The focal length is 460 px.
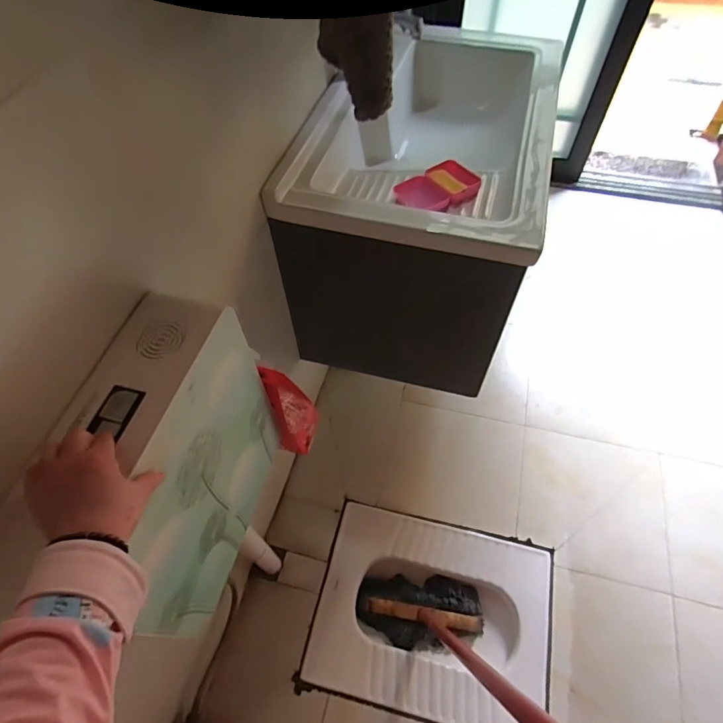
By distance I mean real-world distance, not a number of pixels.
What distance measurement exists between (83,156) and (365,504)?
1.121 meters

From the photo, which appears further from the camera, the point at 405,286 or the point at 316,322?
the point at 316,322

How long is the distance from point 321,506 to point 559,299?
162.2 cm

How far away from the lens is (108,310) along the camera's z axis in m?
0.551

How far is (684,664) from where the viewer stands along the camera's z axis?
1121 mm

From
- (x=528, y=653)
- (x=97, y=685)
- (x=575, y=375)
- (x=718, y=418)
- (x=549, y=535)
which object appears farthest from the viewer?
(x=575, y=375)

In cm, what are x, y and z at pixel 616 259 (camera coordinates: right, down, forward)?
(116.6, -46.9, 211.5)

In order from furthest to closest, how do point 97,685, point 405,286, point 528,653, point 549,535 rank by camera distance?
1. point 549,535
2. point 528,653
3. point 405,286
4. point 97,685

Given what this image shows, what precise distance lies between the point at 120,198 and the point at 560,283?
215.5 centimetres

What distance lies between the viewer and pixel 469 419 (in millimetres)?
1484

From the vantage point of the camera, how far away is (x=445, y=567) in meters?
1.275

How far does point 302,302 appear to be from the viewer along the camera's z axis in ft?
3.936

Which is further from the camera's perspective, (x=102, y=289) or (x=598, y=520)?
(x=598, y=520)

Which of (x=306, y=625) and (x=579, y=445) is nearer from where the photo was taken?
(x=306, y=625)

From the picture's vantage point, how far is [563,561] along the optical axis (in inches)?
49.24

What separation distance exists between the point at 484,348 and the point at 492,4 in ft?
4.642

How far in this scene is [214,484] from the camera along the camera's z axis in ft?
2.083

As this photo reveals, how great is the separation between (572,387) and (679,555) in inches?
44.04

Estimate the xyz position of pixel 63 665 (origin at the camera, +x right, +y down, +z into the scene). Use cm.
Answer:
(-19.0, 19.4, 29.4)

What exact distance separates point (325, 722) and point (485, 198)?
1223 millimetres

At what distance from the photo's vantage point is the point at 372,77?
1.945 ft

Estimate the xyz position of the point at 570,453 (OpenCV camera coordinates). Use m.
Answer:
(0.636, 0.281, 1.407)

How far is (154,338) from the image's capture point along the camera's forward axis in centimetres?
54.4
